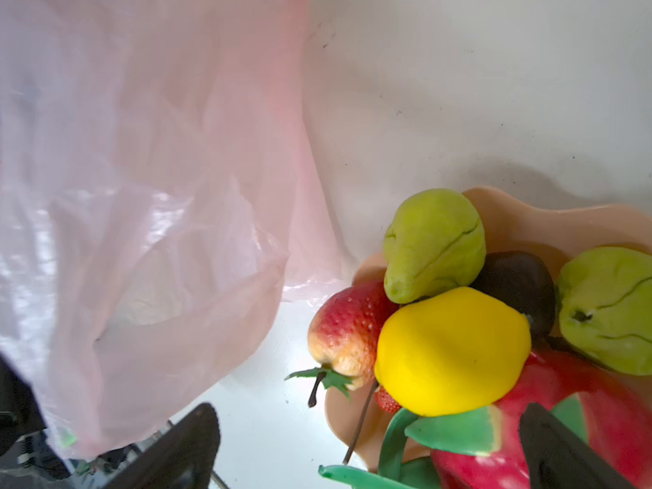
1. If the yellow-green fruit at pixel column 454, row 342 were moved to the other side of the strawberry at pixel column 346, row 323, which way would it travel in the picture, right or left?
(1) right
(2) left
(2)
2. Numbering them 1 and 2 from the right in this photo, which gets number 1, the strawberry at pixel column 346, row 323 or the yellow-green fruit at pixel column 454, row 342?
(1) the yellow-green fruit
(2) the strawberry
(1)
